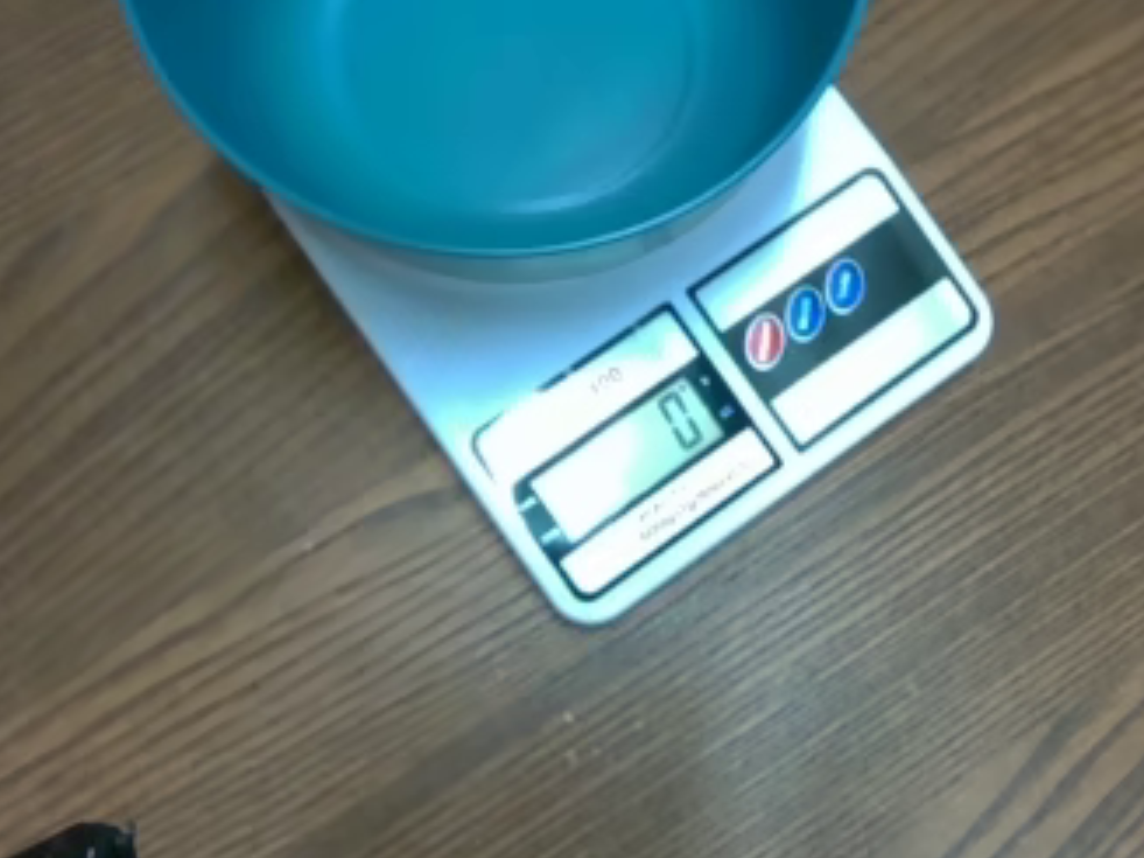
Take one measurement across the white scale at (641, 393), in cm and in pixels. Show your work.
Real size ≈ 15.1 cm
Edge pixels: (429, 423), (863, 122)
Size in the image = √((863 - 429)² + (423 - 122)²) = 528 px
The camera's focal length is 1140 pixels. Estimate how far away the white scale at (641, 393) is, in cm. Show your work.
Distance from the camera = focal length × real size / size in the image = 1140 × 15.1 / 528 = 32.6 cm
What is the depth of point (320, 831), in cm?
30.7
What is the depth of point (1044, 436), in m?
0.341
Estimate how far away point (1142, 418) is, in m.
0.344
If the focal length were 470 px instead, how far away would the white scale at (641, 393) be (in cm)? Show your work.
Distance from the camera = focal length × real size / size in the image = 470 × 15.1 / 528 = 13.4 cm
